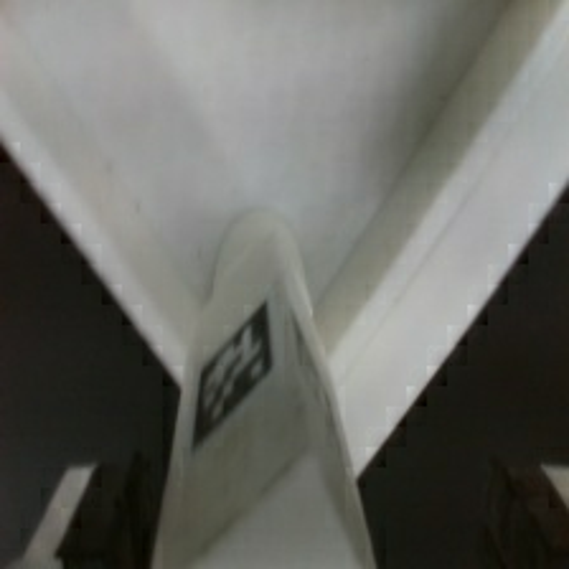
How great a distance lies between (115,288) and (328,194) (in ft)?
0.242

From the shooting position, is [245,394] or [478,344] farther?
[478,344]

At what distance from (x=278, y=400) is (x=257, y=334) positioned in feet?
0.068

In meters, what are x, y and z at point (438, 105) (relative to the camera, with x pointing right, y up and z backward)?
(0.053, 0.035, -0.143)

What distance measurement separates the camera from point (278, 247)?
0.384 ft

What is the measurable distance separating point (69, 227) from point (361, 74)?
9.6cm

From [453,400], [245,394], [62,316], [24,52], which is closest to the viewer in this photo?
[245,394]

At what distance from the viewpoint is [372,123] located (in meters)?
0.143

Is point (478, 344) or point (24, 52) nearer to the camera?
point (24, 52)

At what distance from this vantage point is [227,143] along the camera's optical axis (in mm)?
140

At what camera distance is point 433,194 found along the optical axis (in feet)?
0.411

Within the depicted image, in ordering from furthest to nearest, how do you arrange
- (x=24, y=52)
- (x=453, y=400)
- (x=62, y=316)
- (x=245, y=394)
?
1. (x=453, y=400)
2. (x=62, y=316)
3. (x=24, y=52)
4. (x=245, y=394)

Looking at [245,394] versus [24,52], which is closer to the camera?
[245,394]

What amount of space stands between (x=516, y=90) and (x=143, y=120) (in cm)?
11.8

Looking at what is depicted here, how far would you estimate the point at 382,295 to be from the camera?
5.03 inches

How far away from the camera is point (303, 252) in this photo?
0.491ft

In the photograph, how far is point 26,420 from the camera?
6.09 inches

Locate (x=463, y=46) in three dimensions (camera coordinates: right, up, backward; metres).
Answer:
(0.061, 0.046, -0.140)

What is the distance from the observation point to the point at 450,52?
0.140 m

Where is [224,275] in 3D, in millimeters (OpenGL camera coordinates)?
(-21, 1, -129)

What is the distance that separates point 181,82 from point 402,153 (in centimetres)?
7.9

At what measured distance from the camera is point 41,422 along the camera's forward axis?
155mm

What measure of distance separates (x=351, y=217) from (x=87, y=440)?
0.114m
